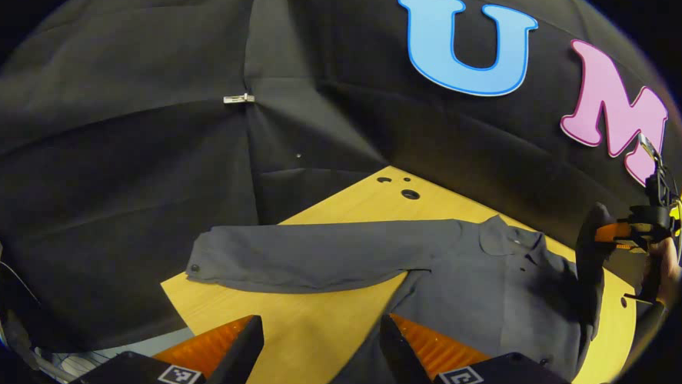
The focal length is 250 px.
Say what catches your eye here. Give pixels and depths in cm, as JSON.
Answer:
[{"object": "yellow wooden table", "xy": [294, 328], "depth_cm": 26.7}, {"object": "dark grey long-sleeved shirt", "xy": [486, 297], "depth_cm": 32.8}]

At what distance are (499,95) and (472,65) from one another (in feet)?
0.31

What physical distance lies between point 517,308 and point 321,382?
0.34 meters

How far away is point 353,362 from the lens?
0.755ft

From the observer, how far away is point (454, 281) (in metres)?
0.36

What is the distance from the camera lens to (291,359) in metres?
0.22

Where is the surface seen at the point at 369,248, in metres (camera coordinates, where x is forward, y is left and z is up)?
(0.425, -0.052, -0.114)

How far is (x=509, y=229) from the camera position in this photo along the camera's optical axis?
1.646 feet

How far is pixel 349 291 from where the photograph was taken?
338 mm

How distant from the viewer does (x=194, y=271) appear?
31.9cm

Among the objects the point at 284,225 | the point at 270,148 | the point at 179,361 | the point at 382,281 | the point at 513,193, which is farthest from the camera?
the point at 270,148

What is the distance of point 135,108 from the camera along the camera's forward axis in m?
0.44

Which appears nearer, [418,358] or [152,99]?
[418,358]

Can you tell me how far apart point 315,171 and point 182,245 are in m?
0.55

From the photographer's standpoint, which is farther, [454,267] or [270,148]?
[270,148]

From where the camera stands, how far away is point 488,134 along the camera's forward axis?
508mm

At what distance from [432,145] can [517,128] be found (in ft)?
0.82

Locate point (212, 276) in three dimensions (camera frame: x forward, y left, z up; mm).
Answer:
(321, 198, -146)
